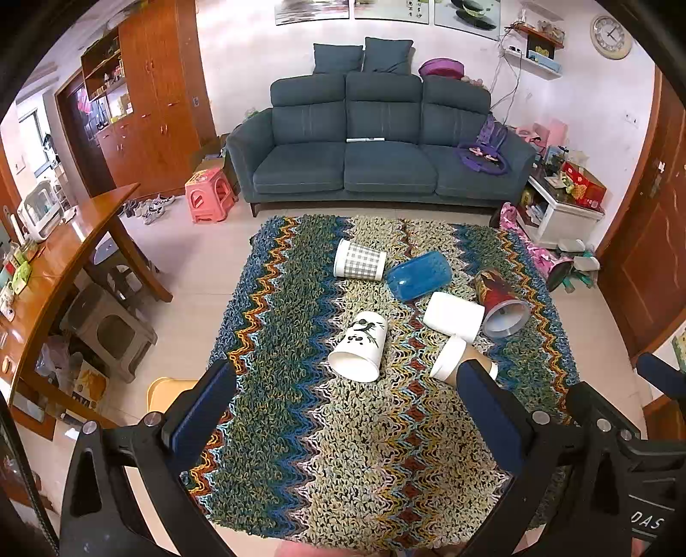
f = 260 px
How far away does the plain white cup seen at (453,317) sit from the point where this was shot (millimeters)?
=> The plain white cup seen at (453,317) sits about 369 mm away.
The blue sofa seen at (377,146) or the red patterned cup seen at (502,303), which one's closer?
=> It's the red patterned cup.
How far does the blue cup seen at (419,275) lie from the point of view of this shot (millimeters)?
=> Its depth is about 421 mm.
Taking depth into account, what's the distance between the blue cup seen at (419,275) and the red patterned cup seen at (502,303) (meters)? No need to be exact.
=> Straight line: 0.14 m.
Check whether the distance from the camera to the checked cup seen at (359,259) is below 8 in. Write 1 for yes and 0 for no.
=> 0
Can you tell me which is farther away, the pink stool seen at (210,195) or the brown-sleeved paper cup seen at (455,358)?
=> The pink stool is more distant.
